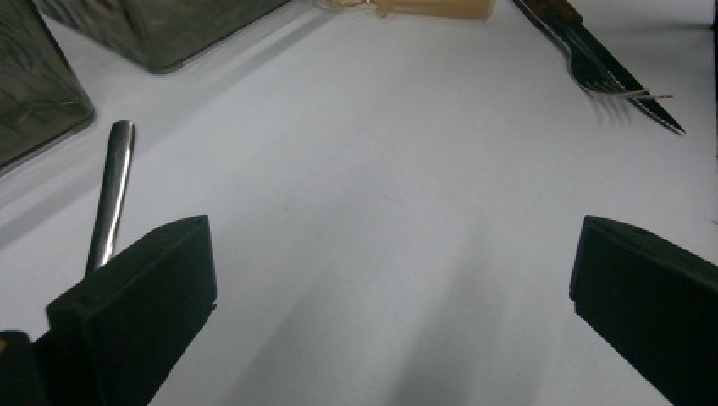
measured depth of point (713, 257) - 6.1 inches
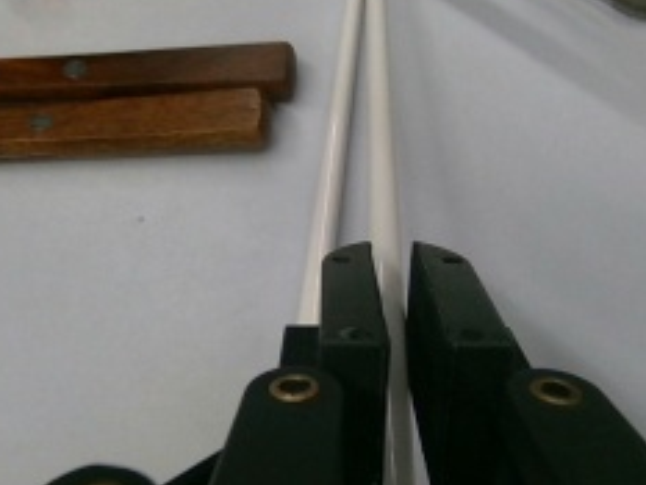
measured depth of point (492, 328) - 2.9 inches
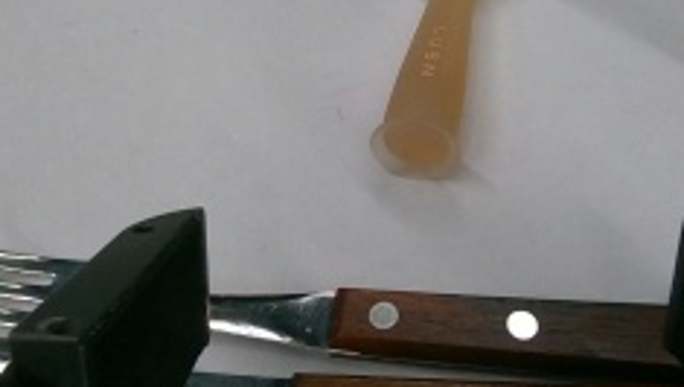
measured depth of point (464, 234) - 5.6 inches
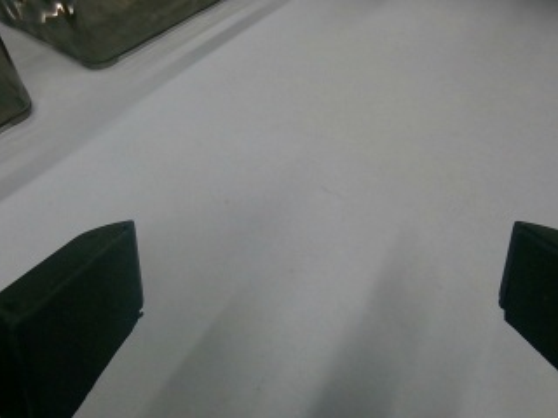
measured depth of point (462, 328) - 5.3 inches
